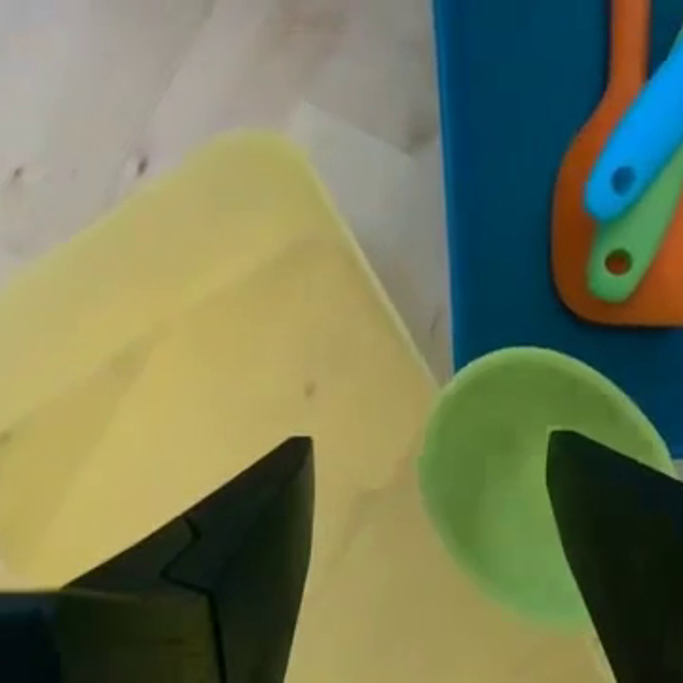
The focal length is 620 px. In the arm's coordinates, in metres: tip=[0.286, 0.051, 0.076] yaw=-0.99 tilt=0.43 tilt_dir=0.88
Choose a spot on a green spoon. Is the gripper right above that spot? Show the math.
Green spoon: pixel (535, 477)
Where the gripper would land: (426, 454)
Error right in the image ≈ 0.021 m
Error up in the image ≈ -0.007 m
Image right, in the arm's axes = (cos(yaw), sin(yaw)) = (cos(-0.99), sin(-0.99)) = (0.549, -0.836)
Image up, in the arm's axes = (-sin(yaw), cos(yaw)) = (0.836, 0.549)
Move = error right × image right + error up × image up = 0.021 × (0.549, -0.836) + (-0.007) × (0.836, 0.549) = (0.006, -0.021) m
Goal = tip + move = (0.286, 0.051) + (0.006, -0.021) = (0.292, 0.030) m
Length of the move = √(0.006² + (-0.021)²) = 0.022 m
Lined up (within 0.02 m)? 0.022 ≥ 0.02, so no
